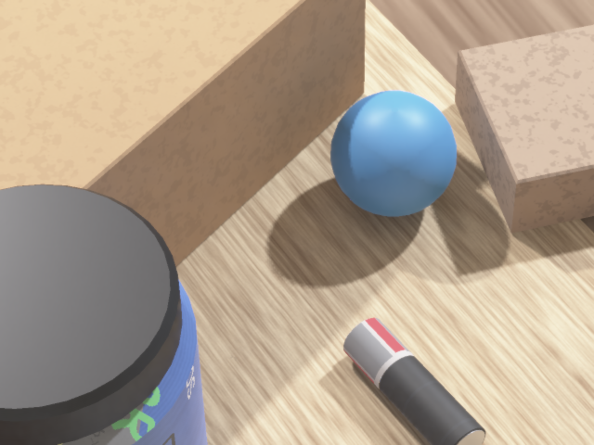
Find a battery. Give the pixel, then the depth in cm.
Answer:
(411, 386), 55.7 cm

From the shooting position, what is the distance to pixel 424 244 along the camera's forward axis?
609mm

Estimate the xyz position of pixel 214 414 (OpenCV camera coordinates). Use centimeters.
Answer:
(-2.4, 5.7, 56.8)

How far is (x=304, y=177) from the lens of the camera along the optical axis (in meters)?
0.628

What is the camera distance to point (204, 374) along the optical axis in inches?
22.76

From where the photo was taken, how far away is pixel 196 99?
564 mm

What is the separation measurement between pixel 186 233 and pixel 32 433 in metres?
0.176

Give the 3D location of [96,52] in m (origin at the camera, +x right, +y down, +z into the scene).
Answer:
(-0.060, -0.051, 0.573)

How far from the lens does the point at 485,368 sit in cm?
57.8

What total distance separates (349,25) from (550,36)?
68 millimetres

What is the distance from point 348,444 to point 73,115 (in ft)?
0.408

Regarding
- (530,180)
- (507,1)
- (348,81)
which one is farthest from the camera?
(507,1)

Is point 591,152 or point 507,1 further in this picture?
point 507,1

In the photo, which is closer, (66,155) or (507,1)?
(66,155)

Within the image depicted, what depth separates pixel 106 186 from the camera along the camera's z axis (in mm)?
547

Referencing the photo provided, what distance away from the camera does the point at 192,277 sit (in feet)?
1.976

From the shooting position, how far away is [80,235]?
1.503 ft

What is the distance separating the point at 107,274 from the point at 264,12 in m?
0.157
